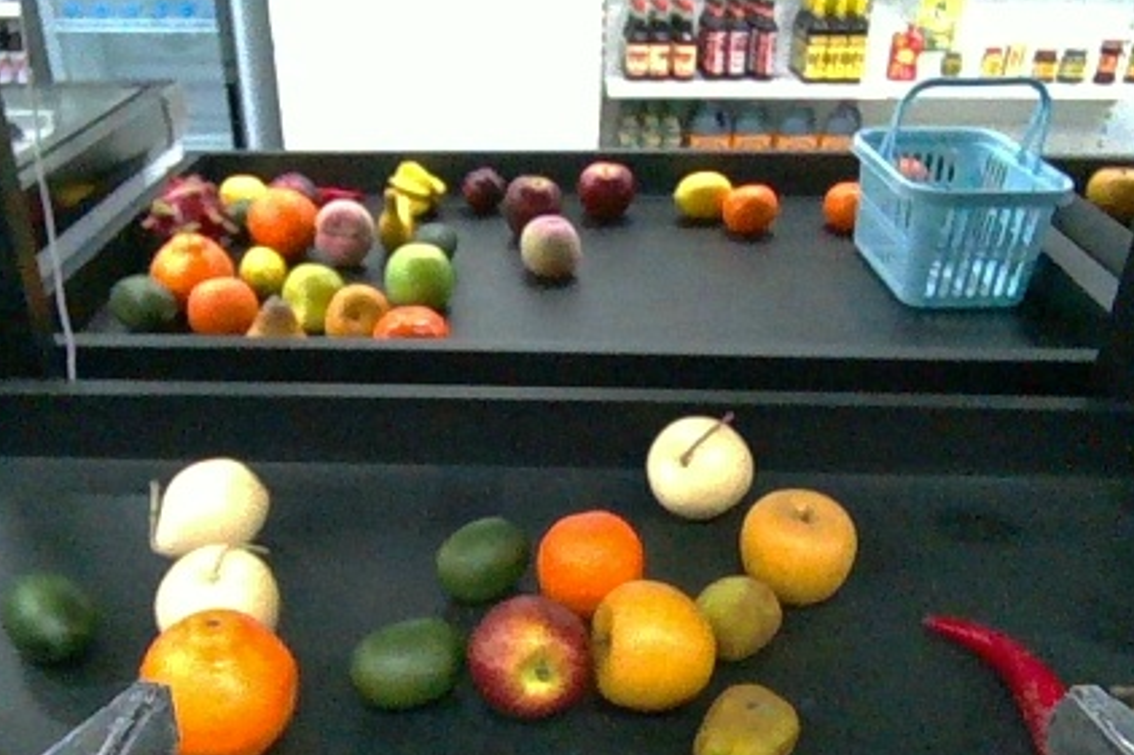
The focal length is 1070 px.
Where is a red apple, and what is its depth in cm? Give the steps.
Position in the image: (530, 654)
Opposite edges: (529, 595), (529, 718)
Span in pixels = 718 - 595 = 123 px
Actual span ≈ 8.3 cm
Depth = focal length · actual span / span in pixels = 1070 · 8.3 / 123 = 72.2 cm
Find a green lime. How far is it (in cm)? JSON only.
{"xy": [404, 664], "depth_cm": 70.6}
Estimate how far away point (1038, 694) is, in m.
0.702
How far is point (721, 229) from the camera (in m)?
1.611
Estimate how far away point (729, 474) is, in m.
0.900
